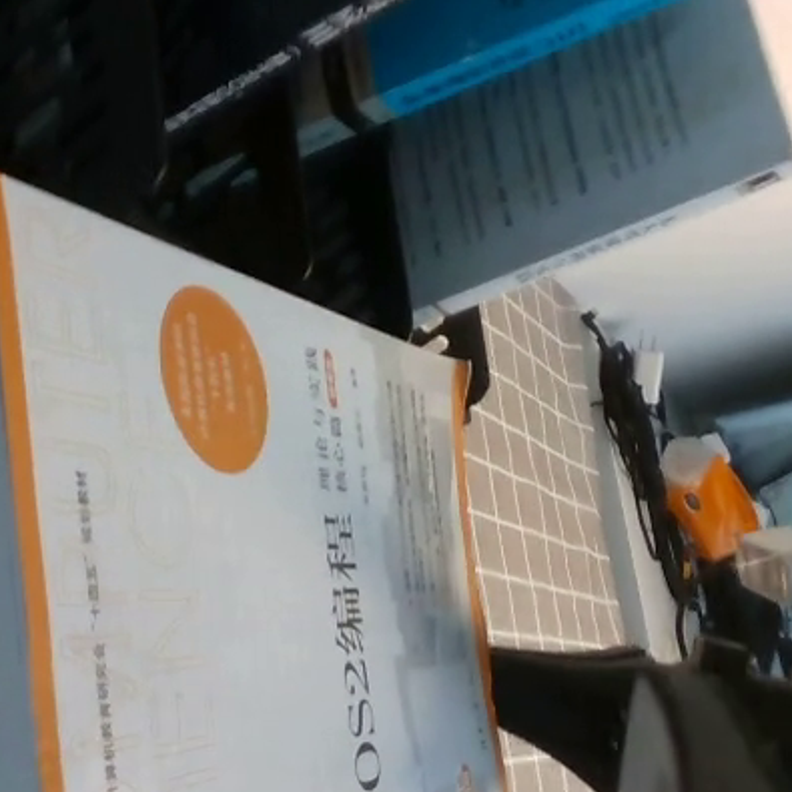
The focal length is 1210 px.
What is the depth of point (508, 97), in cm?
50.2
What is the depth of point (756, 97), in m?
0.433
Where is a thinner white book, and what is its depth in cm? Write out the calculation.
Position in the image: (652, 125)
Opposite edges: (398, 211), (766, 63)
Apparent span = √((766 − 398)² + (211 − 63)²) = 397 px
Real span ≈ 15.9 cm
Distance = focal length × real span ÷ apparent span = 1210 × 15.9 ÷ 397 = 48.5 cm
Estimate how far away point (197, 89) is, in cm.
40.8
